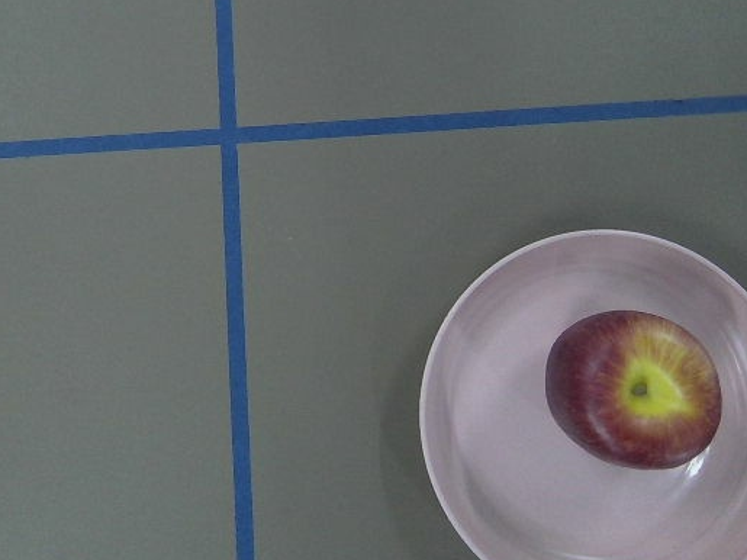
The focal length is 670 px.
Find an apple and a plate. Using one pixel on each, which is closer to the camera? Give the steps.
Apple: pixel (634, 395), depth ~ 31.2 cm
Plate: pixel (537, 507), depth ~ 37.2 cm
Comparison: 31.2 < 37.2
Closer: apple
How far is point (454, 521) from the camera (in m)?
0.356
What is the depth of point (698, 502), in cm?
36.8
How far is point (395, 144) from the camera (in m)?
0.404
